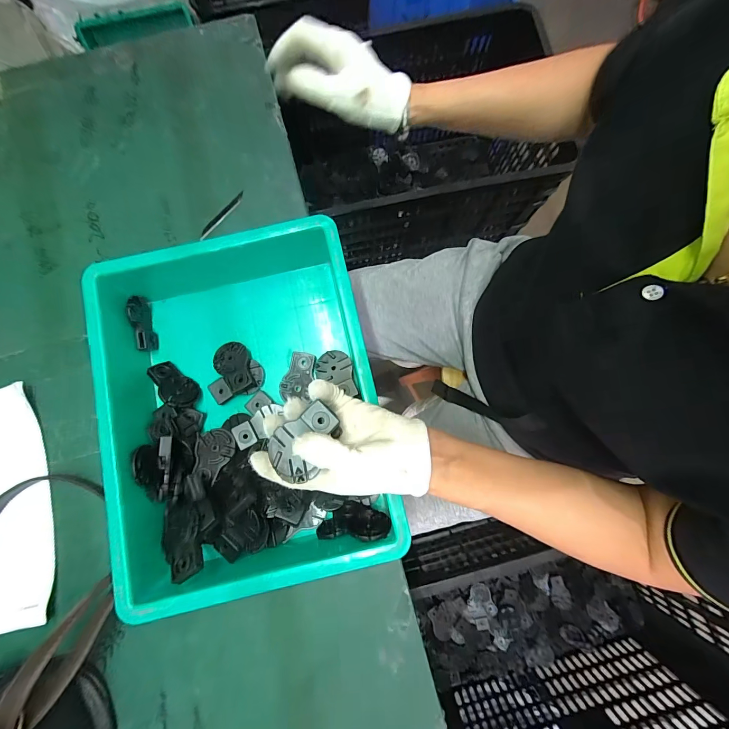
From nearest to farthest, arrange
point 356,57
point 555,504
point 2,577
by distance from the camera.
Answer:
point 555,504, point 356,57, point 2,577

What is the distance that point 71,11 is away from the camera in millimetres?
1029

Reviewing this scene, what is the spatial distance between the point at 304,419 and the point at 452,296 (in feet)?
1.107

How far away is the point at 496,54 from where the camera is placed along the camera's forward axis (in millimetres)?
693

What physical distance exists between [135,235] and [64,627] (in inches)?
17.01

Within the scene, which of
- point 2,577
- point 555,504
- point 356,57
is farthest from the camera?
point 2,577

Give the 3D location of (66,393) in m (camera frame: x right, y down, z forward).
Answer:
(-0.356, 0.034, 0.413)

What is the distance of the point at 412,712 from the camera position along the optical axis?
1.180ft

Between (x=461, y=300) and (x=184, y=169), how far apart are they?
420 millimetres

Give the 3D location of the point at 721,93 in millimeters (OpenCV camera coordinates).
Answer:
(157, -119, 152)

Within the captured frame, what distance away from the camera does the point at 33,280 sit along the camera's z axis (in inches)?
16.97

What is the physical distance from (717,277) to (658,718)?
2.607 feet

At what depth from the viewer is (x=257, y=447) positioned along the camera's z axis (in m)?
0.367

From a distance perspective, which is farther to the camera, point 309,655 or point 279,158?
point 279,158

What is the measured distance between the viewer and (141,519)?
1.142 ft

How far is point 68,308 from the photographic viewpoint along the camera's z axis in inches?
16.95

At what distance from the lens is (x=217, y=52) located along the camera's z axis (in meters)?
0.486

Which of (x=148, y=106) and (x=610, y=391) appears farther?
(x=148, y=106)

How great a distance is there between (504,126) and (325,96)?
0.200 metres

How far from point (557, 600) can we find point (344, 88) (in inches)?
38.00

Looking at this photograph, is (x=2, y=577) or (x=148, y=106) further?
(x=148, y=106)

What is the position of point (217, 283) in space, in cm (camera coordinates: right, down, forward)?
(-17.9, -9.9, 42.3)

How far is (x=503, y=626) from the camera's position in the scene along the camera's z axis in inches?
27.68
